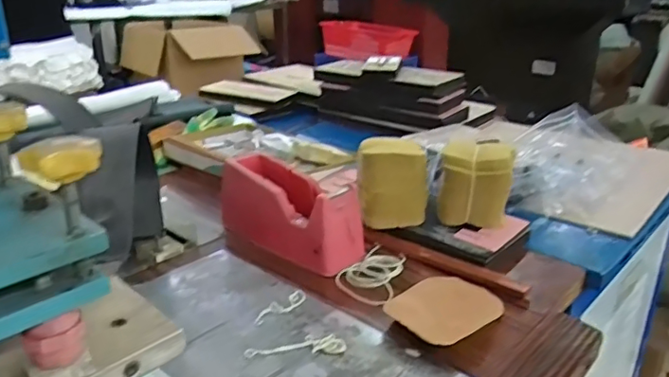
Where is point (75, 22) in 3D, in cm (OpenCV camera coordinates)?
(-107.3, -68.8, 238.3)

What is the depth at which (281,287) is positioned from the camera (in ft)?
2.029

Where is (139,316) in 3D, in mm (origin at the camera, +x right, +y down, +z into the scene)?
(-132, 87, 390)

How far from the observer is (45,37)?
223.5cm

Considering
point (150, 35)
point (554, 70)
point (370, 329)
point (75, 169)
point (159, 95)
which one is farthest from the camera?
point (150, 35)

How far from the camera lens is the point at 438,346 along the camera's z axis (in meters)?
0.519

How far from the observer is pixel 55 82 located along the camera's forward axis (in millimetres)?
2111

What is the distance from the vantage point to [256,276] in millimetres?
644

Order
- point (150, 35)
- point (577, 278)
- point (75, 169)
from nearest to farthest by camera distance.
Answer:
1. point (75, 169)
2. point (577, 278)
3. point (150, 35)

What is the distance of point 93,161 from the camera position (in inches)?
11.44

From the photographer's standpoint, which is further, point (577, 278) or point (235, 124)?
point (235, 124)

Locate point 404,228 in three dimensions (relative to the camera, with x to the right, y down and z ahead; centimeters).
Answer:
(8.5, 4.9, 70.6)

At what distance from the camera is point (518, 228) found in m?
0.700

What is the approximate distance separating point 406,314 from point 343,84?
0.695 metres

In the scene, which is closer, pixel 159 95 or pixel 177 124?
pixel 177 124

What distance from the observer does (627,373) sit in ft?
3.554

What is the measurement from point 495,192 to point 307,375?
319 millimetres

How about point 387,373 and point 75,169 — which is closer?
point 75,169

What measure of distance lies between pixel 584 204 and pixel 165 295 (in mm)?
546

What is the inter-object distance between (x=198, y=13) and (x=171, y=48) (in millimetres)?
621

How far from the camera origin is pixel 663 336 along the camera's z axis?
1724mm

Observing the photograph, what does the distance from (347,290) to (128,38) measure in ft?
7.188

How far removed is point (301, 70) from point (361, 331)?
911 millimetres
